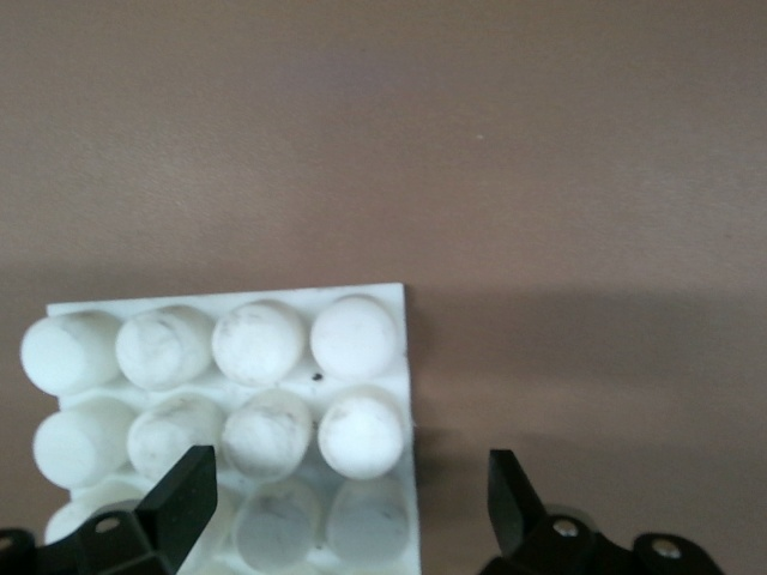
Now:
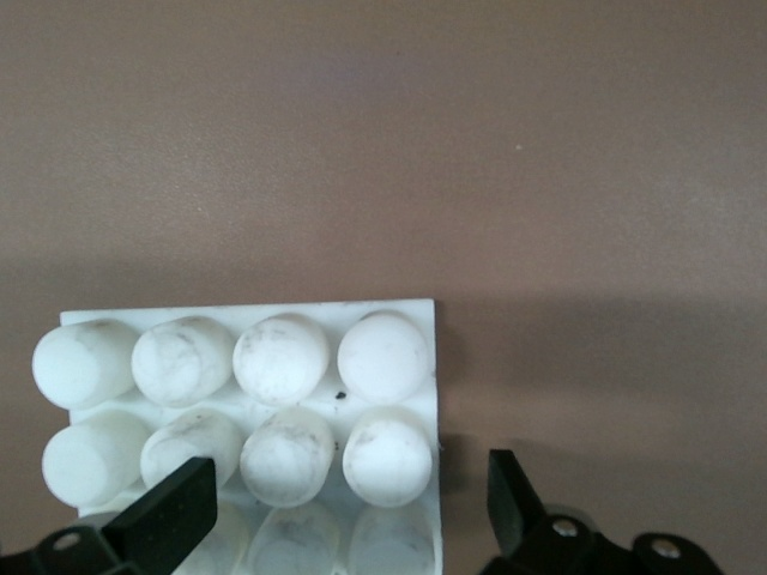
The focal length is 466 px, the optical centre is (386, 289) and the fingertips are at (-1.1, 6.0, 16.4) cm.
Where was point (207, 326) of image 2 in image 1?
[188, 314]
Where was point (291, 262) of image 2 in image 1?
[267, 252]
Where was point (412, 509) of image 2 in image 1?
[386, 481]
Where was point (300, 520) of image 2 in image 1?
[280, 494]
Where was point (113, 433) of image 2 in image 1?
[100, 417]
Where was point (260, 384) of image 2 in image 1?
[238, 367]
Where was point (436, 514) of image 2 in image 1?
[411, 487]
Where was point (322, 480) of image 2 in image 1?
[301, 457]
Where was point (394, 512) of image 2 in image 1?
[369, 483]
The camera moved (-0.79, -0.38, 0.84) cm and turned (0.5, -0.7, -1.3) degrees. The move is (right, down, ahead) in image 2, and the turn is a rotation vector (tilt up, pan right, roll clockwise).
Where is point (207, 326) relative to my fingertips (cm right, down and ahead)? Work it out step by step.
Same point in image 1: (188, 314)
Lens distortion: small, but the parallax is too slight for a reliable depth
Depth by eye ≈ 14.6 cm
Right of the camera = (x - centre x) · depth / focal length = (207 - 386) · 14.6 / 466 = -5.6 cm
Down from the camera = (y - centre y) · depth / focal length = (326 - 289) · 14.6 / 466 = 1.2 cm
Offset = (right, down, depth) - fingertips = (-5.6, 1.2, 14.6) - (-1.1, 6.0, 16.4) = (-4.5, -4.8, -1.8) cm
Is that point where the fingertips would close? no
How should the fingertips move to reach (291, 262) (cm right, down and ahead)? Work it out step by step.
Same point in image 1: (267, 252)
Lens distortion: small
Without the rotation = (267, 252) rotated by (-0.5, 0.7, 1.3) degrees = (274, 254)
Shift in x = 274 - 291 = -17 px
Pixels from centre = 274 - 386 = -112 px
Depth = (focal length · move right - pixels from centre · move ahead) / shift = (466 · (-0.79) - (-112) · 0.84) / (-17) = (-368.14 - (-94.08)) / (-17) = -274.06 / (-17) = 16.1 cm
Right of the camera = (x - centre x) · depth / focal length = (291 - 386) · 16.1 / 466 = -3.3 cm
Down from the camera = (y - centre y) · depth / focal length = (262 - 289) · 16.1 / 466 = -0.9 cm
Offset = (right, down, depth) - fingertips = (-3.3, -0.9, 16.1) - (-1.1, 6.0, 16.4) = (-2.2, -6.9, -0.3) cm
Is that point where the fingertips would close? no
